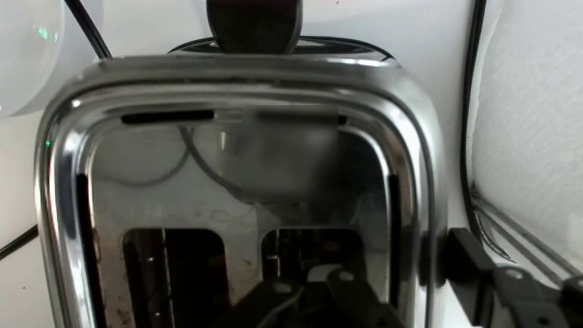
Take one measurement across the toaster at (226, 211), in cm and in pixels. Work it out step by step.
Real size ≈ 14.6 cm
Edge pixels: (43, 250), (446, 166)
Apparent size = √((446 − 43)² + (250 − 166)²) = 412 px
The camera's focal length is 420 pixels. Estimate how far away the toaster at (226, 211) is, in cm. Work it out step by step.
Distance from the camera = focal length × real size / apparent size = 420 × 14.6 / 412 = 14.9 cm
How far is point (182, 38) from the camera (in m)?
0.310
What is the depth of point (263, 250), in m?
0.153
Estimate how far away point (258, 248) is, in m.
0.153
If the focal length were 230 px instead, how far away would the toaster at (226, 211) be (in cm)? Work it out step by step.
Distance from the camera = focal length × real size / apparent size = 230 × 14.6 / 412 = 8.2 cm
